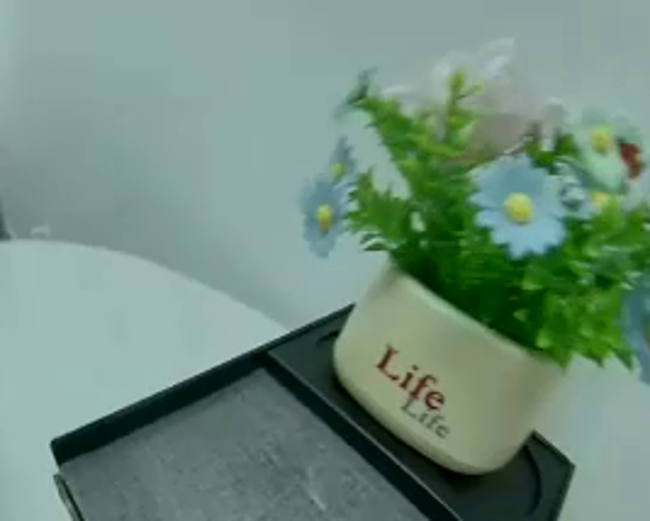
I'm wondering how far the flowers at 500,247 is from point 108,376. 29.2cm
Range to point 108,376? 26.5cm
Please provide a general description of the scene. A cream-coloured pot holding flowers and green foliage stands on one end of a dark tray with a grey panel. A pale, curved surface is visible to the left, and a plain, light-coloured wall fills the background. The view is tilted and slightly blurred.
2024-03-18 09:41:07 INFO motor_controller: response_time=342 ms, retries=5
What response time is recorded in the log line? The recorded response time is 342 ms.
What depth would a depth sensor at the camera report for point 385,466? 19.1cm
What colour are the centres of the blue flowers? The centres of the blue flowers are yellow.
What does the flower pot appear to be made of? The flower pot appears to be made of glazed ceramic.
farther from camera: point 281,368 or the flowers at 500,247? point 281,368
